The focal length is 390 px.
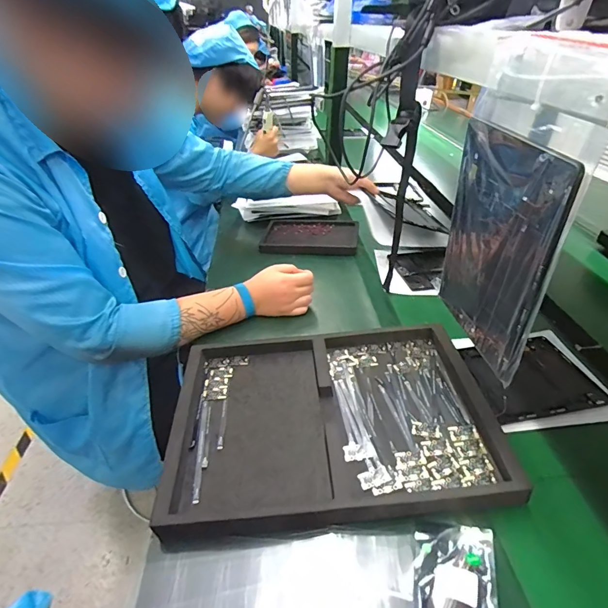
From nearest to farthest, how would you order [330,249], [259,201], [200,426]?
[200,426] → [330,249] → [259,201]

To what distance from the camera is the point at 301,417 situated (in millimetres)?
559

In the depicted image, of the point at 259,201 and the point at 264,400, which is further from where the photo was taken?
the point at 259,201

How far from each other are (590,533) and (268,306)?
1.835ft

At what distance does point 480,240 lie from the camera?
41.2 centimetres

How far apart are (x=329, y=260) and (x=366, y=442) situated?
50.5cm

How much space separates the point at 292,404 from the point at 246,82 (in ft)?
3.571

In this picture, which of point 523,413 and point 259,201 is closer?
point 523,413

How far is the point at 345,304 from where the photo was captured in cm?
77.4

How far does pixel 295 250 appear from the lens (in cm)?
96.9

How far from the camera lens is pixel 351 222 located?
41.03 inches

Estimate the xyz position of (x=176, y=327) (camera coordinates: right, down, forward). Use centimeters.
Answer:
(-22.1, 4.1, 66.8)

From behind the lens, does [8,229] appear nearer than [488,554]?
No

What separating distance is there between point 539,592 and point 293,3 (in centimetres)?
277.4

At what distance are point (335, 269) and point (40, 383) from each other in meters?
0.629

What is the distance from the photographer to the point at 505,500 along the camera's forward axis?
0.441 metres

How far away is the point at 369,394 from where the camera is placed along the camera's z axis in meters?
0.583

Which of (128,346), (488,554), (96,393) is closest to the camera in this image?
(488,554)

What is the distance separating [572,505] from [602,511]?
0.313 ft

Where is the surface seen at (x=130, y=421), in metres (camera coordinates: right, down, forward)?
(-0.333, 0.225, 0.739)

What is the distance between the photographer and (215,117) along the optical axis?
1497mm

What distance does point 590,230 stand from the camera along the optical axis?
0.996 m

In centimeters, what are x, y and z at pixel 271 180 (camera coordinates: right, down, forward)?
(-7.9, -29.8, 93.1)
